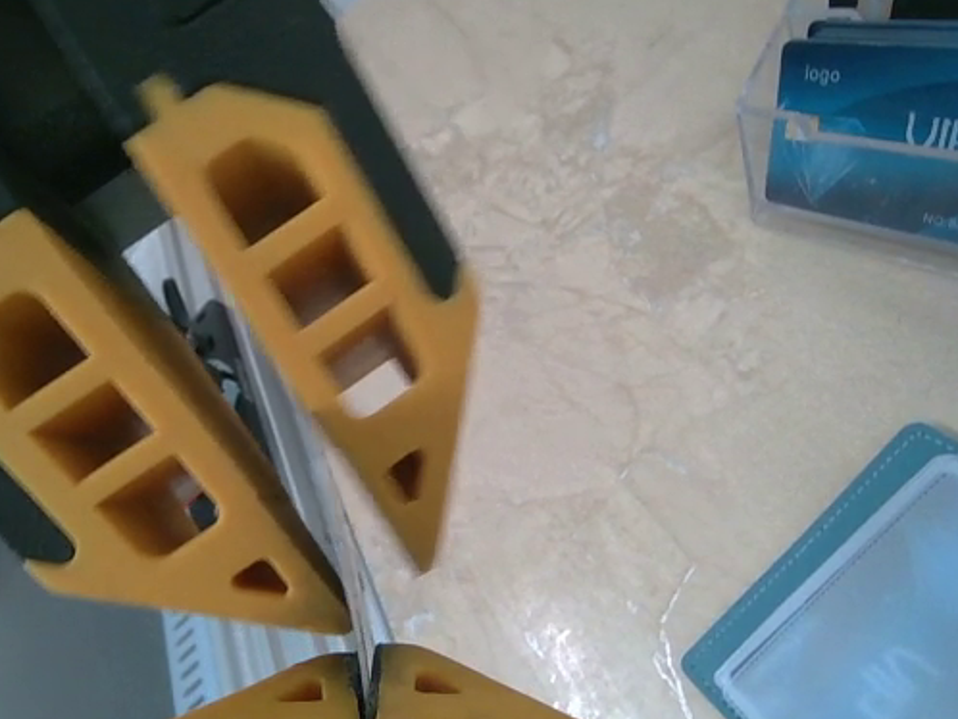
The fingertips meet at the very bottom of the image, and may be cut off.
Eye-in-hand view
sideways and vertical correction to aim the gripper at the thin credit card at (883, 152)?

15.5 centimeters to the right, 4.0 centimeters up

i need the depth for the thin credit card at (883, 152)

23.1 centimeters

